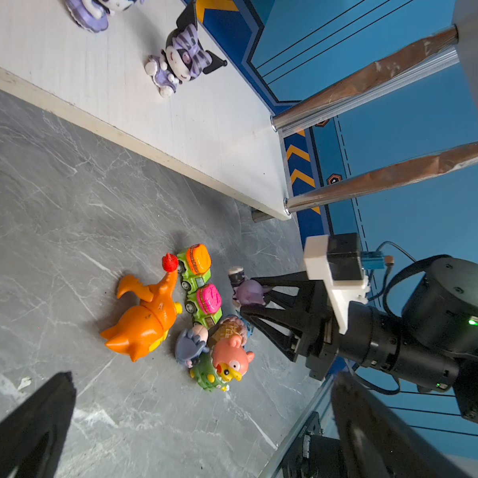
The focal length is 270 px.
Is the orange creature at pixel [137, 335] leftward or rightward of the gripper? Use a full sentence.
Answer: Compared with the jaws, the orange creature at pixel [137, 335] is off to the left.
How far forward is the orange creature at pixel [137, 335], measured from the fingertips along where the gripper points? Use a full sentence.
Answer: Along the tool axis, the orange creature at pixel [137, 335] sits beyond the tool tip by 10 cm.
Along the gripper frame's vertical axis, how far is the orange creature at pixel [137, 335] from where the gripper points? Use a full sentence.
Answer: The TCP, moving up or down in the end effector's frame to center on the orange creature at pixel [137, 335], needs to go 8 cm down.
